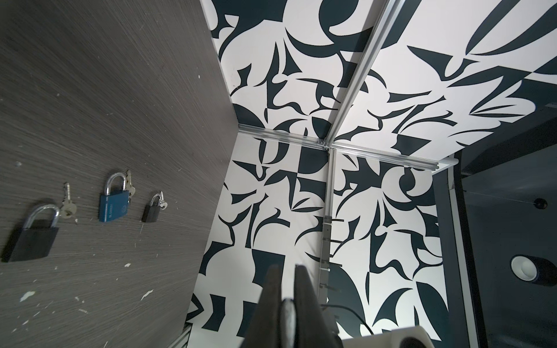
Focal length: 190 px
The estimated length of the blue padlock at <113, 207> is six centimetres.
The dark padlock at <157, 206> is at a depth of thirty-eight centimetres.
The real-world distance between the silver key at <68, 209> and the dark padlock at <157, 206> is approximately fifteen centimetres.
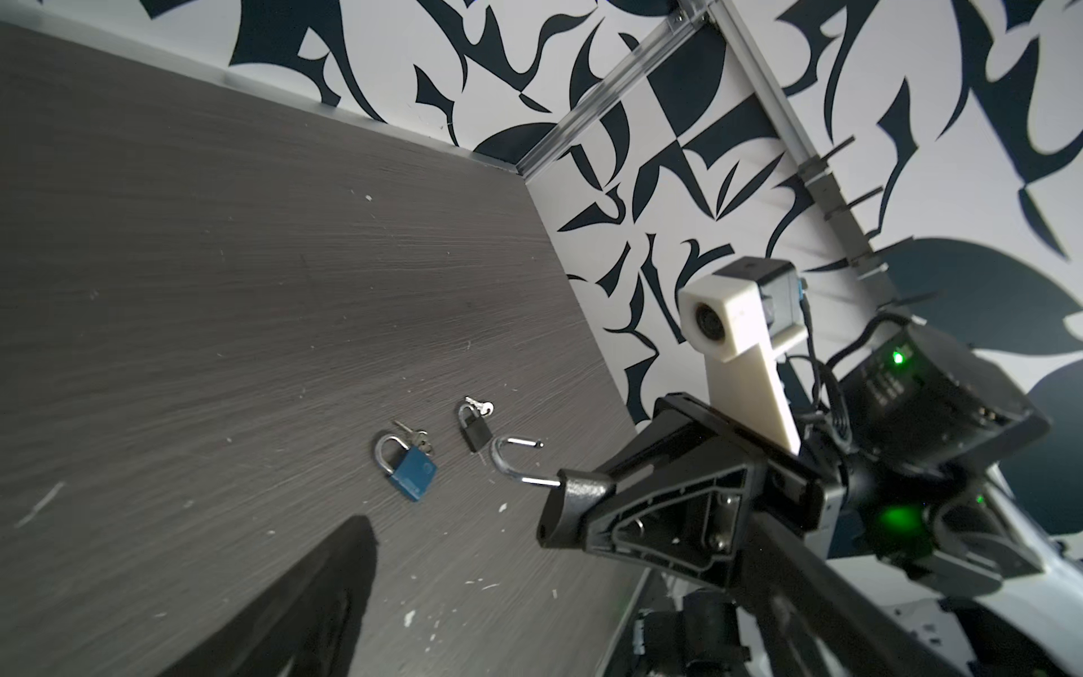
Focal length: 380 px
The blue padlock at <415, 473> is at a depth of thirty-six centimetres.
The real-world distance between the blue padlock at <415, 473> and the dark padlock at <584, 489> is approximately twenty-six centimetres.
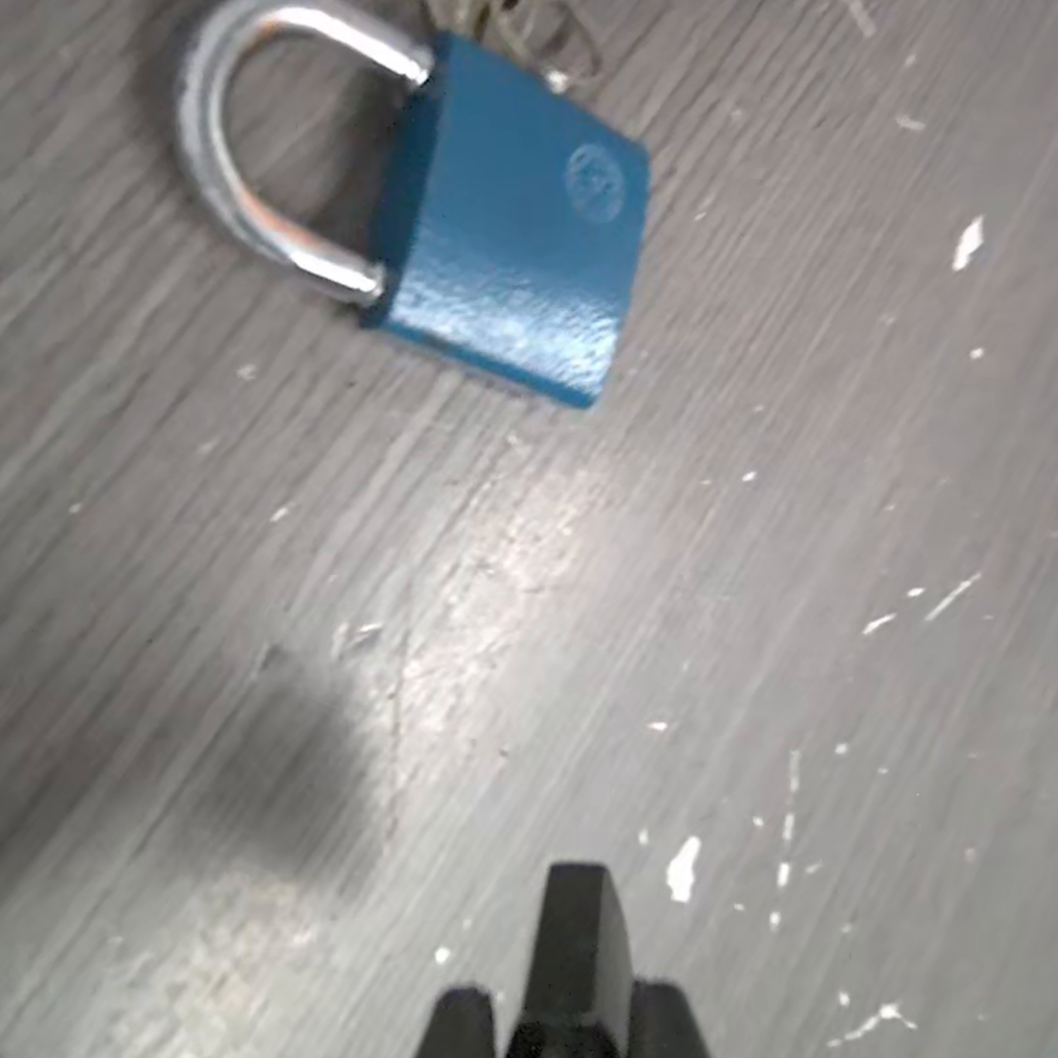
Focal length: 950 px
The blue padlock is at a depth of twelve centimetres.
The real-world distance between the silver shackle at <260, 13> and the blue padlock at <514, 197> is approximately four centimetres.
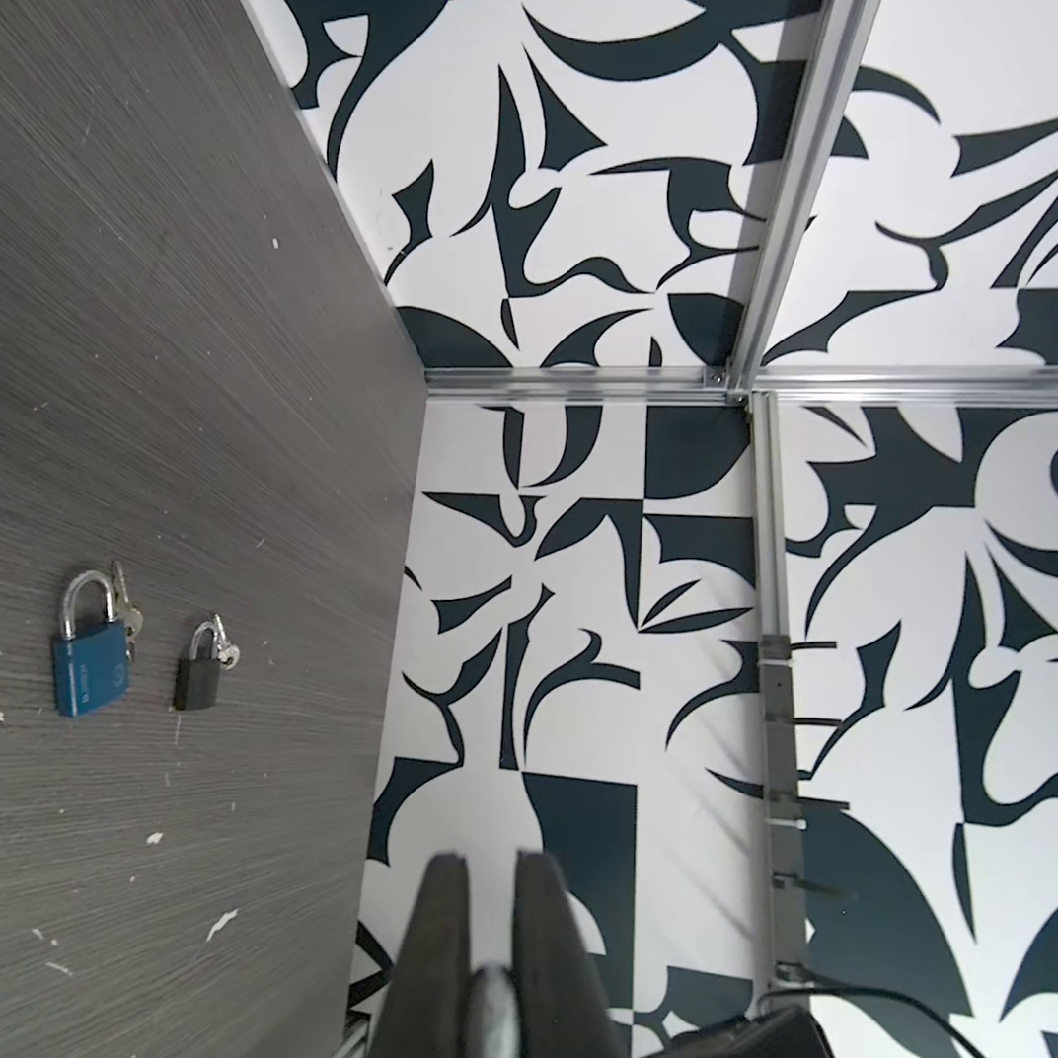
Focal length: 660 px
The blue padlock is at a depth of thirty-two centimetres.
